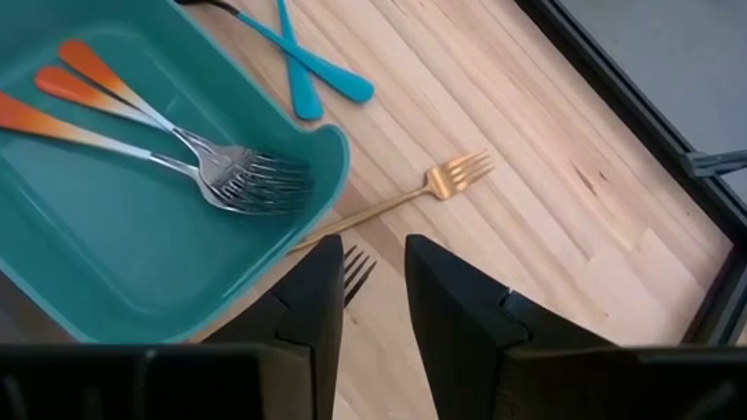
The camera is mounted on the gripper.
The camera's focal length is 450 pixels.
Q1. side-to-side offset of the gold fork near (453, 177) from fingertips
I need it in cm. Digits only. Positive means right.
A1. 7.4

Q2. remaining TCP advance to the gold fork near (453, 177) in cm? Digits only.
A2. 21.1

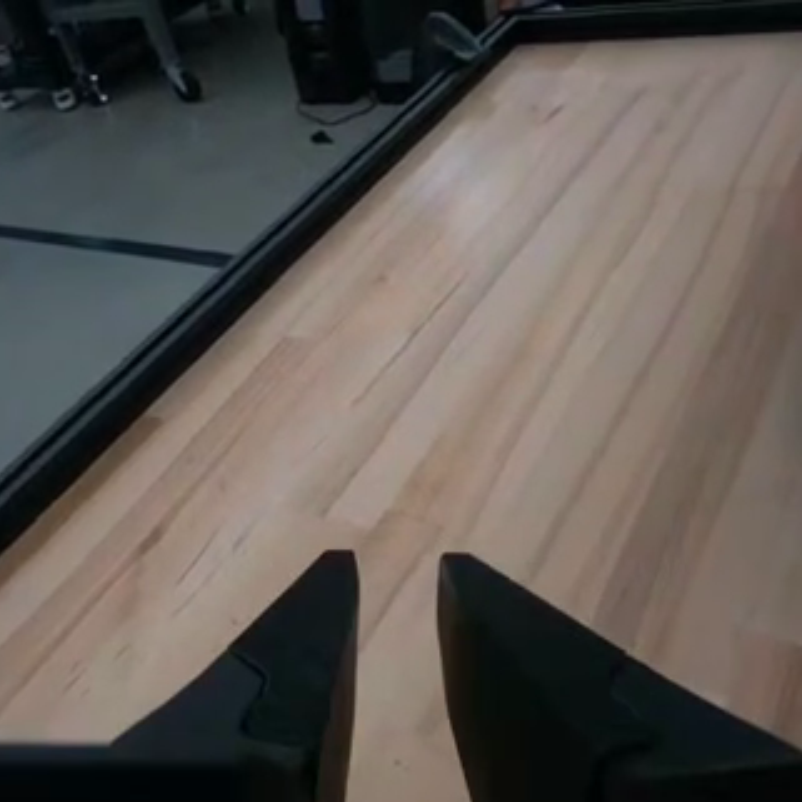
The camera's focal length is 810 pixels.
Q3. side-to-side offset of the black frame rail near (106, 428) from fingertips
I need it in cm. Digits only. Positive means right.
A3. -12.6

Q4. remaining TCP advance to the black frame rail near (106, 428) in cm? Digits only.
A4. 28.9

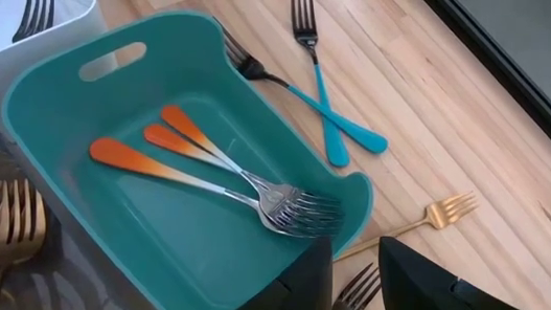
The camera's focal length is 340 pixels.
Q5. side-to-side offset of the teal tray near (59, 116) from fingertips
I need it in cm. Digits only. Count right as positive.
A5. -19.0

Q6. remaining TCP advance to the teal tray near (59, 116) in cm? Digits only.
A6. 13.1

